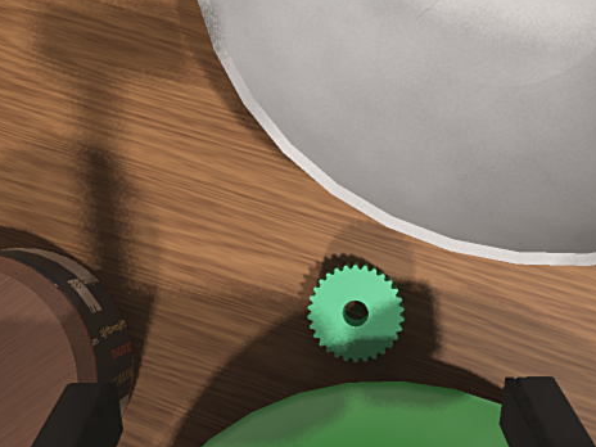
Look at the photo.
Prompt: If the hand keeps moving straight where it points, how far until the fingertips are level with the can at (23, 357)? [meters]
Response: Estimated 0.038m.

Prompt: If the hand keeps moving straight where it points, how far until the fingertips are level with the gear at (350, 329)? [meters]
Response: Estimated 0.050m.

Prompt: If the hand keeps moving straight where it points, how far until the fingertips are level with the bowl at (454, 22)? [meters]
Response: Estimated 0.094m.

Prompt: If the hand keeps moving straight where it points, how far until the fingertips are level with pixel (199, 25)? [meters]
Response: Estimated 0.110m.

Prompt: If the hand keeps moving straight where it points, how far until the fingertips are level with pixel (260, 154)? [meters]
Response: Estimated 0.088m.

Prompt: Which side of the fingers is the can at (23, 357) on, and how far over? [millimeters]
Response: Estimate: 89mm to the left.

